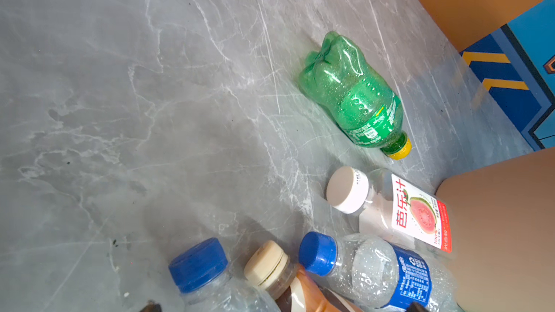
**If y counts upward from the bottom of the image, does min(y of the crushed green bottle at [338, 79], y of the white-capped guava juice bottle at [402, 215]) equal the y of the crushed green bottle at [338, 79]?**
no

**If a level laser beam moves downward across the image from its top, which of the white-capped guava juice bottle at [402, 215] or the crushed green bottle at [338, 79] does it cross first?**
the crushed green bottle

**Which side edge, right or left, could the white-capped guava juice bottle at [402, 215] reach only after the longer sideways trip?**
left

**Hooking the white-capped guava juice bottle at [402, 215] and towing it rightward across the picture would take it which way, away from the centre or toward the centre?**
away from the centre

